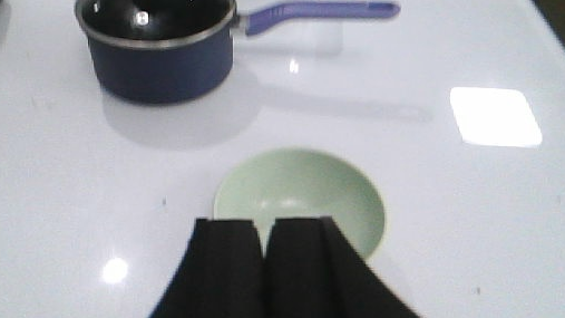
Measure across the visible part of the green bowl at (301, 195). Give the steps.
Actual span: about 13.5 cm
Edges: (216, 196), (384, 205)
Span in pixels = sqrt((384 - 216)^2 + (205 - 196)^2) = 168 px
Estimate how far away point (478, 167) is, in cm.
54.4
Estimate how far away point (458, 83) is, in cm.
64.4
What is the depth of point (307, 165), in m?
0.48
